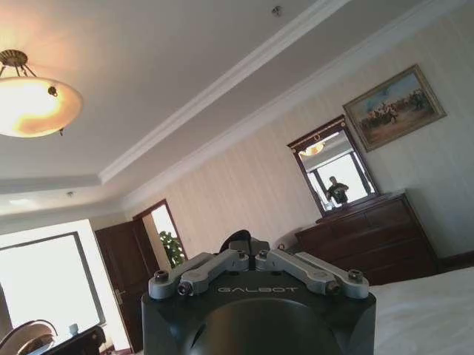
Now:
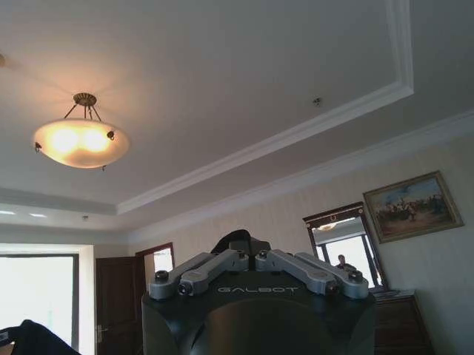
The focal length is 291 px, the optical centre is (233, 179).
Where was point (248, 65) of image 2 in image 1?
out of view
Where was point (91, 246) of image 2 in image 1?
[87, 221]
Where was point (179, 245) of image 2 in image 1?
[173, 200]
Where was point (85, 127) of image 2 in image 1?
[20, 87]
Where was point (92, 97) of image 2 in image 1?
[21, 54]
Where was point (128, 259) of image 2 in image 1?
[127, 224]
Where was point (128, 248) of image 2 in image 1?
[124, 214]
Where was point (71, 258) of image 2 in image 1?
[72, 236]
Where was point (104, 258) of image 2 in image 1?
[103, 229]
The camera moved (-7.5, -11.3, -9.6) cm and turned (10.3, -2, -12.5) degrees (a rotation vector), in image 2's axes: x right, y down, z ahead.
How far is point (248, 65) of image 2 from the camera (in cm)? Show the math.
Same point in image 1: out of view, so can't triangulate
Estimated depth ~ 200.3 cm
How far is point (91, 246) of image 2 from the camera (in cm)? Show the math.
Same point in image 1: (87, 221)
Lens distortion: small
With the camera's turn undone = (87, 221) rotated by (-10.3, 2, 12.5) degrees = (84, 242)
Parallax in x = 84 - 91 = -7 px, too small to triangulate
Estimated depth ~ 484.7 cm
